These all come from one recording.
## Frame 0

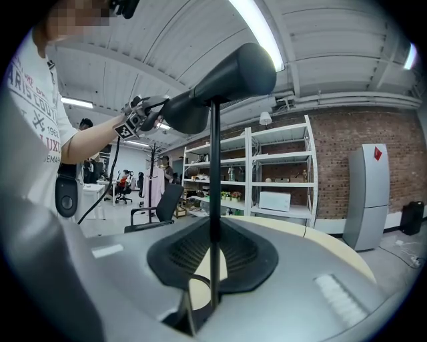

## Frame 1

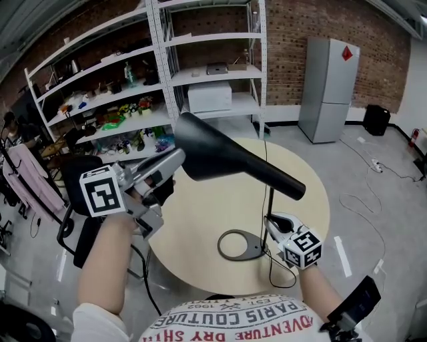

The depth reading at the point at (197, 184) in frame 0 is 11 ft.
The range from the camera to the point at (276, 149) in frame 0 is 6 ft.
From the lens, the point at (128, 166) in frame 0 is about 15 ft away.
